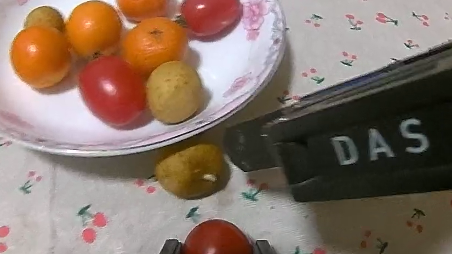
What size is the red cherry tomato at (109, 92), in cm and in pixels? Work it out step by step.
True size ~ 2.8 cm
Opposite edges: (90, 110), (134, 70)
Apparent size = sqrt((134 - 90)**2 + (110 - 70)**2) = 59 px
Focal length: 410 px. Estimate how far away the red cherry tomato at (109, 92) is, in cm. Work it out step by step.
Depth = focal length * true size / apparent size = 410 * 2.8 / 59 = 19.5 cm
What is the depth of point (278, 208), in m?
0.196
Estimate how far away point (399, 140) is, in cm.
6.7
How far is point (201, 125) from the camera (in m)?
0.174
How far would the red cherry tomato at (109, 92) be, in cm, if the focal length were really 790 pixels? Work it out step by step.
Depth = focal length * true size / apparent size = 790 * 2.8 / 59 = 37.5 cm
